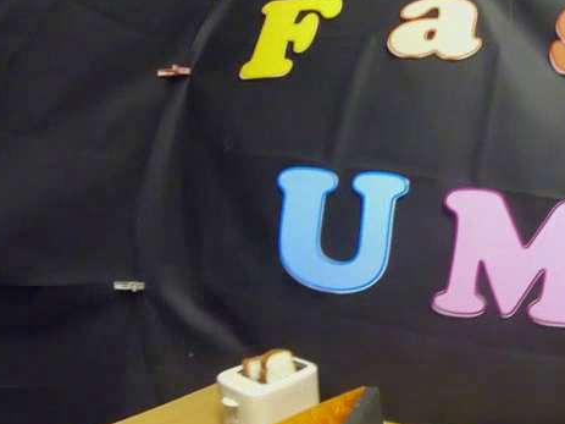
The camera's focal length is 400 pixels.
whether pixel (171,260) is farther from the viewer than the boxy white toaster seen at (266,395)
Yes
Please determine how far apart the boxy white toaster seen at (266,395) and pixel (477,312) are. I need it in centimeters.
Around 48.3cm, point to point.
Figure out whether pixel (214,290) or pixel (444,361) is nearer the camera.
Pixel (444,361) is closer to the camera.
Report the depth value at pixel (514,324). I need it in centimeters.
Pixel (514,324) sits about 68.9cm away.
